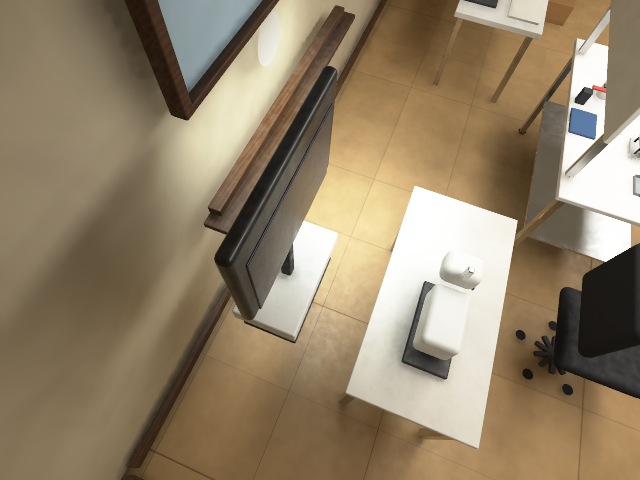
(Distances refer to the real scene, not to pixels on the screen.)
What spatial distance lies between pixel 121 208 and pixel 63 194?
0.866ft

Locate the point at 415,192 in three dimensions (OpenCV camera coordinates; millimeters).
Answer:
(567, -282, 2261)

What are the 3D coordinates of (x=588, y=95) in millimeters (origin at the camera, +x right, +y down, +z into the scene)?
(1680, -904, 2382)

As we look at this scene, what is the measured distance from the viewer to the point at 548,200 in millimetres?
2709

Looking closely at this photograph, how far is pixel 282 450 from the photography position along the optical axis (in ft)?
7.462

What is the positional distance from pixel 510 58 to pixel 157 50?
13.421 ft

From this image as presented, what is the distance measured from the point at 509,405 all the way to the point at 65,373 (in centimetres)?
245.9

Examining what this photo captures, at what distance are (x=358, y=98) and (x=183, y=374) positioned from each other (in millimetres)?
2816

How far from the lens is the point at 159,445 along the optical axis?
7.410ft

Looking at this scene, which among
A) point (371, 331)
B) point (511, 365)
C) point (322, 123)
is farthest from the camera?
point (511, 365)

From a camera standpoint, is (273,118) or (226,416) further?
(226,416)

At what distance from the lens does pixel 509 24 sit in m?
3.035

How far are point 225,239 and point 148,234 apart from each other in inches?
33.49

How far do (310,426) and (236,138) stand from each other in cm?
176.0

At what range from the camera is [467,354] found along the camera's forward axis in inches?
72.38

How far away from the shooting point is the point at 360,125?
137.45 inches

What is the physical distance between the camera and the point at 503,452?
2.321 m

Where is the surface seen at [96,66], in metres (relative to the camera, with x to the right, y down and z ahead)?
(-0.614, -0.477, 1.047)

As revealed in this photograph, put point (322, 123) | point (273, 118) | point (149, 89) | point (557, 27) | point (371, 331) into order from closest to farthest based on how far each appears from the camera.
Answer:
point (322, 123)
point (149, 89)
point (371, 331)
point (273, 118)
point (557, 27)

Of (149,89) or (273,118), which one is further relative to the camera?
(273,118)

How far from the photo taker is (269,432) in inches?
91.14

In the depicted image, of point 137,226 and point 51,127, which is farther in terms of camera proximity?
point 137,226

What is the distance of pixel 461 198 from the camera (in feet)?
10.394
